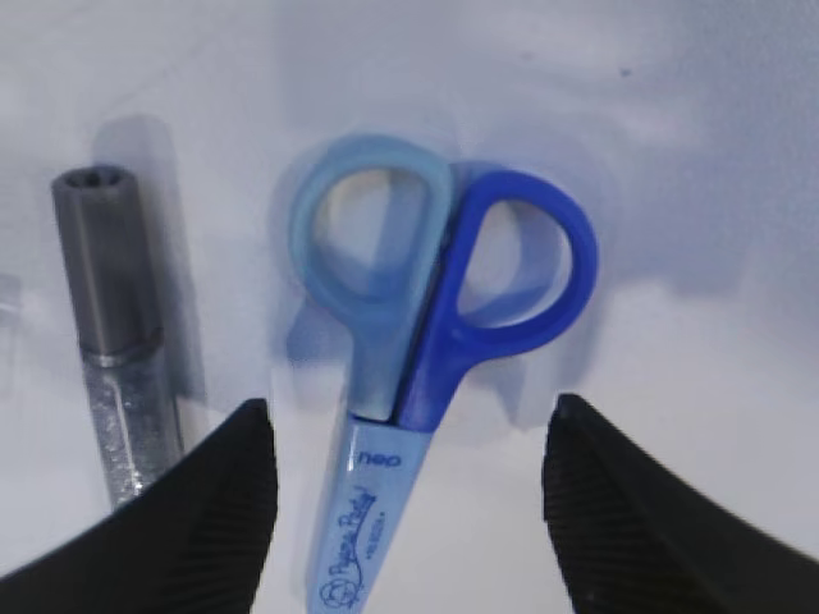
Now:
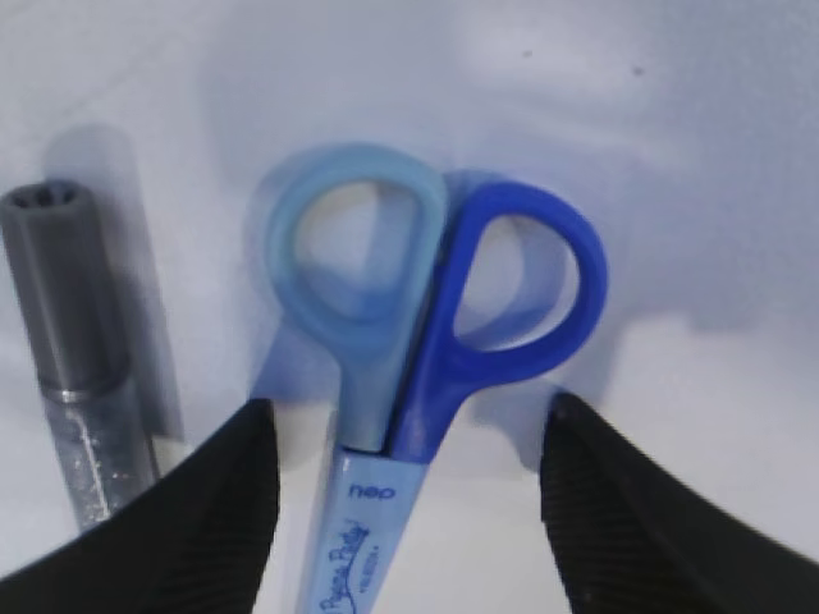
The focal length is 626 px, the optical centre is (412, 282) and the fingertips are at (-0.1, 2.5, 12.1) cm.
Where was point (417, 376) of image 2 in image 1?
[423, 350]
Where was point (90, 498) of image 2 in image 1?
[120, 459]
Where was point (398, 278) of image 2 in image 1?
[407, 259]
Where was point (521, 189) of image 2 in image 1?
[520, 177]
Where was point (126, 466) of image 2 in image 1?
[154, 427]
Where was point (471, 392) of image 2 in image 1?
[473, 364]
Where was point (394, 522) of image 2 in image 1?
[400, 489]
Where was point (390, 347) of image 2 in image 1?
[399, 323]
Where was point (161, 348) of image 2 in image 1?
[190, 320]
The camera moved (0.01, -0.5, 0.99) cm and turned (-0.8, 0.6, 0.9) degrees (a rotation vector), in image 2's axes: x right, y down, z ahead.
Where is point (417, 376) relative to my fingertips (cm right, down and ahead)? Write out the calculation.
Match in image 1: (423, 350)
Lens distortion: small
With the camera's turn undone = (423, 350) rotated by (0.8, -0.6, -0.9) degrees = (417, 341)
Shift in y = 341 − 376 = -35 px
Pixels from centre = 341 − 282 = 59 px
Depth = (focal length × move down − pixels from centre × move ahead) ÷ shift = (626 × (-0.5) − 59 × 0.99) ÷ (-35) = (-313 − 58.41) ÷ (-35) = -371.41 ÷ (-35) = 10.6 cm
Right of the camera = (x − centre x) × depth ÷ focal length = (417 − 412) × 10.6 ÷ 626 = 0.1 cm
Down from the camera = (y − centre y) × depth ÷ focal length = (376 − 282) × 10.6 ÷ 626 = 1.6 cm
Offset = (right, down, depth) − fingertips = (0.1, 1.6, 10.6) − (-0.1, 2.5, 12.1) = (0.2, -0.9, -1.5) cm
Between the fingers? maybe
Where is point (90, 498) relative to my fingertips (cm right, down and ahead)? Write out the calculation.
Match in image 1: (120, 459)
Lens distortion: small
With the camera's turn undone = (120, 459) rotated by (0.8, -0.6, -0.9) degrees = (116, 455)
Shift in y = 455 − 498 = -43 px
Pixels from centre = 455 − 282 = 173 px
Depth = (focal length × move down − pixels from centre × move ahead) ÷ shift = (626 × (-0.5) − 173 × 0.99) ÷ (-43) = (-313 − 171.27) ÷ (-43) = -484.27 ÷ (-43) = 11.3 cm
Right of the camera = (x − centre x) × depth ÷ focal length = (90 − 412) × 11.3 ÷ 626 = -5.8 cm
Down from the camera = (y − centre y) × depth ÷ focal length = (498 − 282) × 11.3 ÷ 626 = 3.9 cm
Offset = (right, down, depth) − fingertips = (-5.8, 3.9, 11.3) − (-0.1, 2.5, 12.1) = (-5.7, 1.4, -0.8) cm
Between the fingers? no
